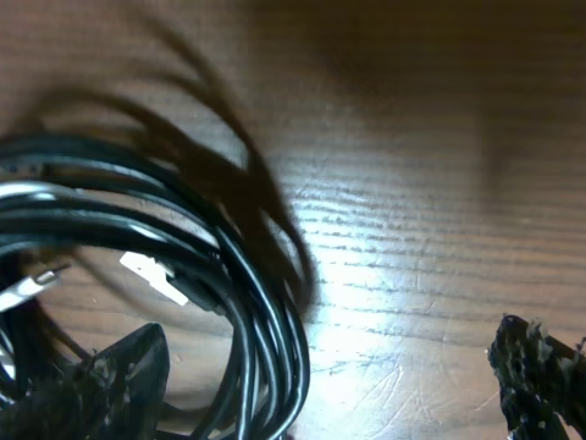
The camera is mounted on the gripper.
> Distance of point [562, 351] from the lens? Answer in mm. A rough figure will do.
71
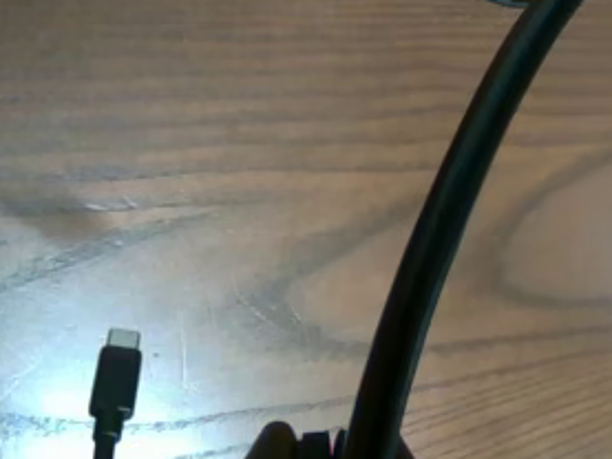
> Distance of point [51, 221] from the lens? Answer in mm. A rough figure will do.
219
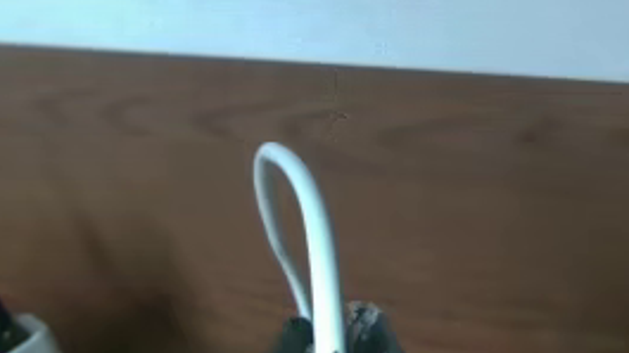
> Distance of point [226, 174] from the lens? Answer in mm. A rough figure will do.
777
